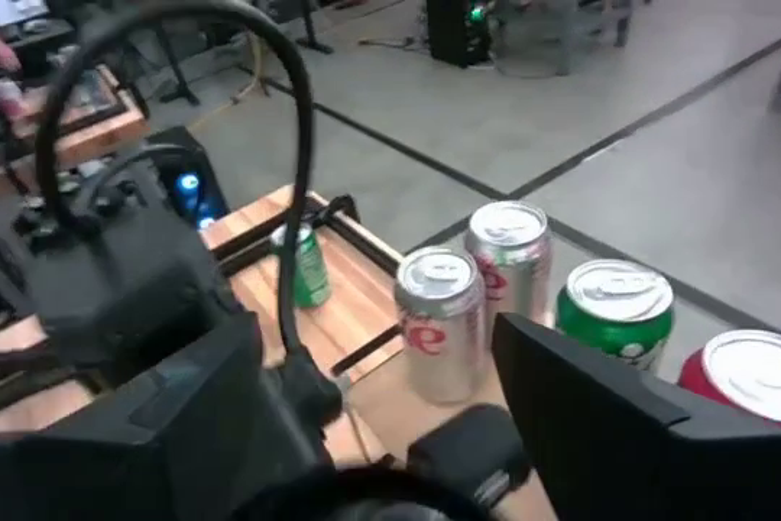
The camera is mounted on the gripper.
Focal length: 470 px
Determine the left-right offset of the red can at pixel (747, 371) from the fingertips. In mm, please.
That's 186 millimeters right.
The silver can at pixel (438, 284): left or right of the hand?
Right.
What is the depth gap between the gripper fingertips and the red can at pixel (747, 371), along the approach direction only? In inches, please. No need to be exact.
4 inches or so.
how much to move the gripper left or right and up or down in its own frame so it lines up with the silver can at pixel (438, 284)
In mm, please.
Go 52 millimeters right and 74 millimeters down.
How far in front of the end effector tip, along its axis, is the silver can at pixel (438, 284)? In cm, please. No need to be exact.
19 centimeters or so.
